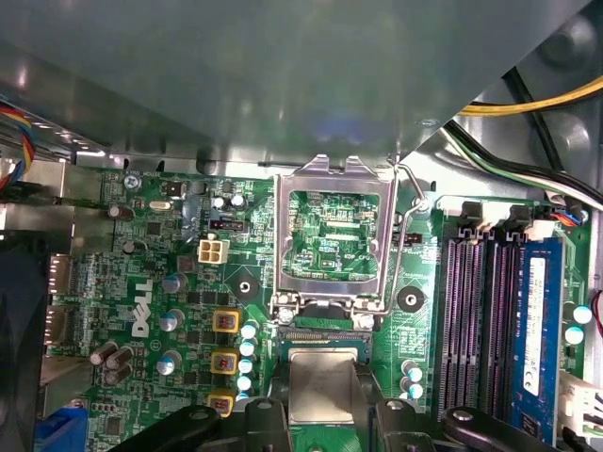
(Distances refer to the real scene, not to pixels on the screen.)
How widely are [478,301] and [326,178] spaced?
0.288 feet

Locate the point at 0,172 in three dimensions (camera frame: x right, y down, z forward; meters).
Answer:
(-0.112, -0.021, 0.137)

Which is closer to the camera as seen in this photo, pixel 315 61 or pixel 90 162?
pixel 315 61

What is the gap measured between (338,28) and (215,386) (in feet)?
0.509

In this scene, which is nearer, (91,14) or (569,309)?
(91,14)

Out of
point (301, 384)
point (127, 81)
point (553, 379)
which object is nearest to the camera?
point (127, 81)

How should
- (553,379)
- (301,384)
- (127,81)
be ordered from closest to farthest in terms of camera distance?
(127,81) < (553,379) < (301,384)

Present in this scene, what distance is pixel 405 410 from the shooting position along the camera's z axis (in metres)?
0.108

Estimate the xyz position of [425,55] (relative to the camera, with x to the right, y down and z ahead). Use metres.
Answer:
(0.023, -0.033, 0.069)

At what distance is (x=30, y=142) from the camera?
0.408ft

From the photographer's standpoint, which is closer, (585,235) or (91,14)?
(91,14)

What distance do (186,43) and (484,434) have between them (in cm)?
11.4

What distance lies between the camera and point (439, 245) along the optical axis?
17.0 cm

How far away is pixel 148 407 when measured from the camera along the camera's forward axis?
0.168 meters

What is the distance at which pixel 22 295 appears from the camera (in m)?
0.113

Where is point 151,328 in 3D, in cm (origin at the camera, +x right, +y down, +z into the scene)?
(-6.9, 4.5, 17.0)

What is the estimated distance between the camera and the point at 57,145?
16.5 cm

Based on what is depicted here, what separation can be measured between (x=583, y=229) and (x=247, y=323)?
160 millimetres

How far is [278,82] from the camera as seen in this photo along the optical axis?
86mm

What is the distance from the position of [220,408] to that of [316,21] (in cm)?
15.4

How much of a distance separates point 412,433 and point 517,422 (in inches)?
3.57

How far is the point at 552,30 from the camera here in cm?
5.8

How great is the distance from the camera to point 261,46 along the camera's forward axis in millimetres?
70
